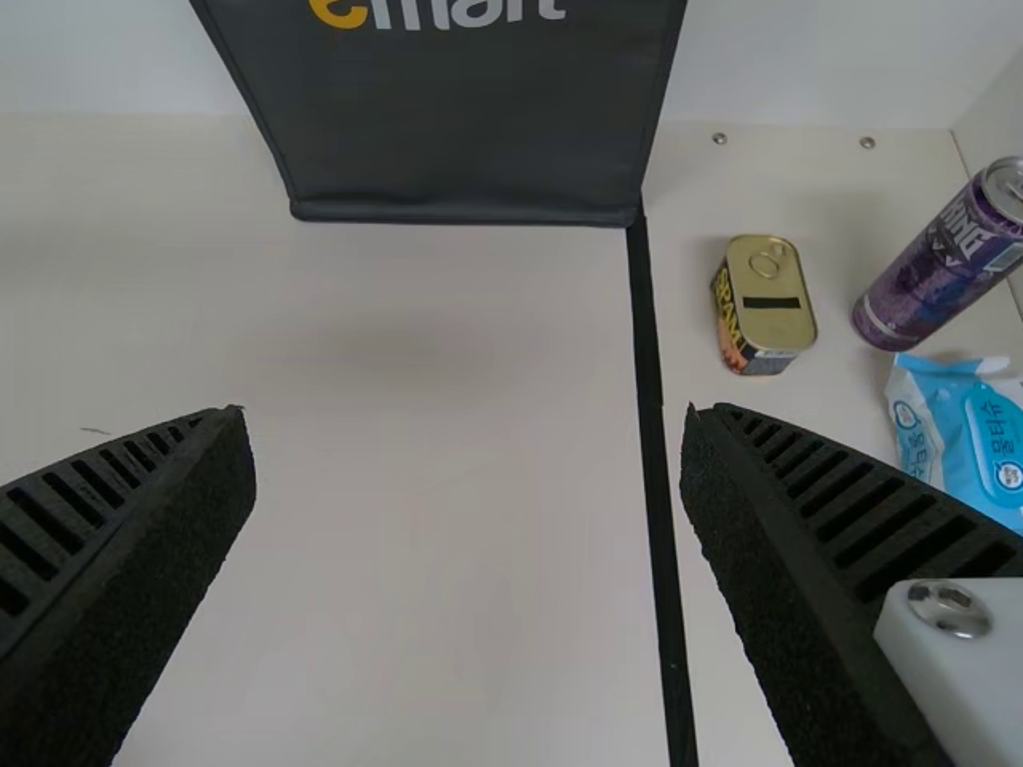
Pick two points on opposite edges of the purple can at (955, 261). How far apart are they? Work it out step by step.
Real size ≈ 5.6 cm
Endpoints: (925, 231), (986, 292)
Size in the image = √((986 - 925)² + (292 - 231)²) = 86 px
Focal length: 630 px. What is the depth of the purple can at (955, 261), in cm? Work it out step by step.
Depth = focal length · real size / size in the image = 630 · 5.6 / 86 = 41.0 cm
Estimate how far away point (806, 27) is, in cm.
50.9
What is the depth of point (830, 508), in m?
0.082
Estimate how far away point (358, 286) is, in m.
0.511
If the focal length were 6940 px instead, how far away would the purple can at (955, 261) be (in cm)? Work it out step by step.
Depth = focal length · real size / size in the image = 6940 · 5.6 / 86 = 451.9 cm
